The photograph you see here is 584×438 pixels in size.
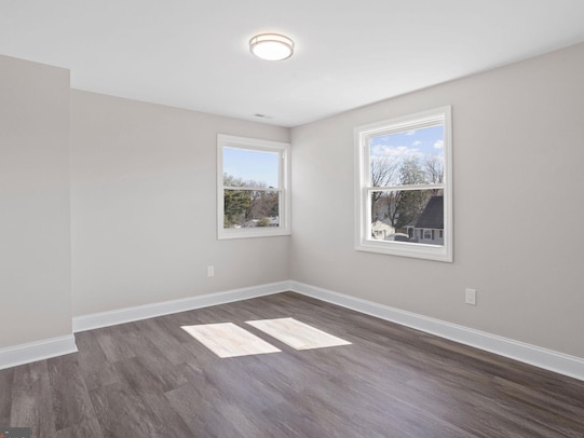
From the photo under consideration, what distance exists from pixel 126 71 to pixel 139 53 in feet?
1.46

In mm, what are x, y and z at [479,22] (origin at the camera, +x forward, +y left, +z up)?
(2280, -1215, 1272)

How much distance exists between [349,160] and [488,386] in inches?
111

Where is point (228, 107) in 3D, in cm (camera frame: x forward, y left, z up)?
(425, 75, 132)

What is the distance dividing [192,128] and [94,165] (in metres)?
1.20

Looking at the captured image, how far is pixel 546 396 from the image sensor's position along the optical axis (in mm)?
2291

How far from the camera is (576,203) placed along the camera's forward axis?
2.56 m

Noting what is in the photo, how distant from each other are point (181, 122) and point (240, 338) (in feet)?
8.53

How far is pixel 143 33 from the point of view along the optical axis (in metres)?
2.49

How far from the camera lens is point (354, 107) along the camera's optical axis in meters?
4.23

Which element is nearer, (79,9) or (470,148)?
(79,9)

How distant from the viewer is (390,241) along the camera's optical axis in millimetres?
4017

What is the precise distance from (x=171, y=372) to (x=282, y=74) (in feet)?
8.70

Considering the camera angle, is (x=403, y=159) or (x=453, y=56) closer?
(x=453, y=56)

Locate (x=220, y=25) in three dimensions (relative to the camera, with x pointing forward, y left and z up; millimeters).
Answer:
(2373, 468, 1278)

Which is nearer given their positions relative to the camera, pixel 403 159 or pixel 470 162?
pixel 470 162

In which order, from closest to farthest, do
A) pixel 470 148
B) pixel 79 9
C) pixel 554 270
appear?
pixel 79 9 < pixel 554 270 < pixel 470 148

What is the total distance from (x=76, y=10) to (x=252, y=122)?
9.32 ft

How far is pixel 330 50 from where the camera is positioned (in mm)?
2720

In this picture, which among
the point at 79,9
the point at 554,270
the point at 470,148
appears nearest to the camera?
the point at 79,9

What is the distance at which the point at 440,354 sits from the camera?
2984 millimetres

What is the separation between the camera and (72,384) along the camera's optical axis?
2.55 meters

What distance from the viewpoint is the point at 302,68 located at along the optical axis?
308cm
